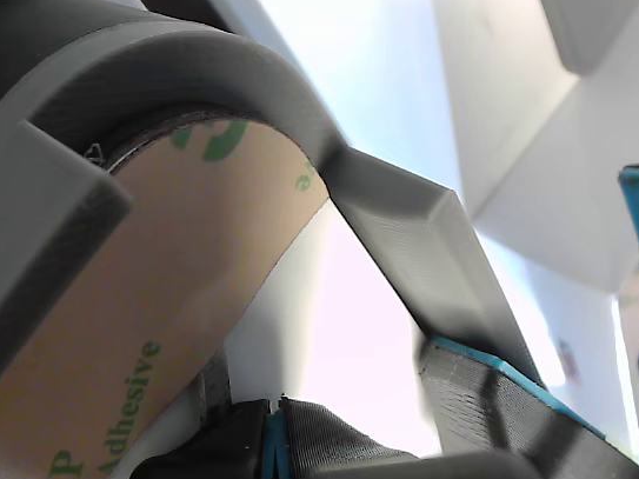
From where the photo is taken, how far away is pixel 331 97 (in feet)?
0.822

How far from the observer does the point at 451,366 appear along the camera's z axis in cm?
14.1

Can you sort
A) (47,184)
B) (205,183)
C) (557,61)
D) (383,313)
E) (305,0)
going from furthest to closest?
(557,61), (305,0), (383,313), (205,183), (47,184)

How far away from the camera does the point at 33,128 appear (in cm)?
8.6

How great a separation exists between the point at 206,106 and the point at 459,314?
0.197ft

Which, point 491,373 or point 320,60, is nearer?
point 491,373

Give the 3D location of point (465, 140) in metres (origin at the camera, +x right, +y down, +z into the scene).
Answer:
(0.056, -0.038, 0.306)

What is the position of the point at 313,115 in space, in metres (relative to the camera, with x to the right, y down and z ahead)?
(-0.001, -0.018, 0.120)

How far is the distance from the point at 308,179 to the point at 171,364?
0.105 feet

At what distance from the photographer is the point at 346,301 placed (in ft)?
0.434

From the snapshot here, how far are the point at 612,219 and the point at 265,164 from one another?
23.5cm

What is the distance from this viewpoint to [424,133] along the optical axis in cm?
28.8

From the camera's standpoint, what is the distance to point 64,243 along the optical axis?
0.243 feet

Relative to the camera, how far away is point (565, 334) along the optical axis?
0.351 meters

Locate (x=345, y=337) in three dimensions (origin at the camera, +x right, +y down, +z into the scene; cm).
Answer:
(0.4, 1.6, 13.6)

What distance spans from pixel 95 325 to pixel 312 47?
0.159m

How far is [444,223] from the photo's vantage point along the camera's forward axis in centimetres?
11.6

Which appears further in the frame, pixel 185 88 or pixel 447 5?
pixel 447 5

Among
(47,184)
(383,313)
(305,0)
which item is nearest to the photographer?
(47,184)

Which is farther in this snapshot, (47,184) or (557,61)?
(557,61)

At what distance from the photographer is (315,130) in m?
0.121
